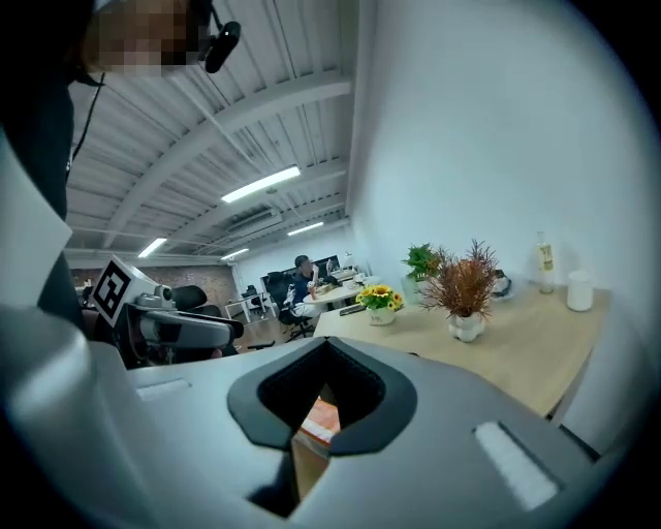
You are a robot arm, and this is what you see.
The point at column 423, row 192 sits 1.09 metres from the camera.
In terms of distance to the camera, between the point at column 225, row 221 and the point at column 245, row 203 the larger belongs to the point at column 225, row 221.
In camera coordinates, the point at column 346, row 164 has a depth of 3.01 metres.
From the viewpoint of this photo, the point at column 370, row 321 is 0.68 metres away.
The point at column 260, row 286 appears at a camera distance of 5.05 metres.
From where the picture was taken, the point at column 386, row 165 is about 1.54 metres away.
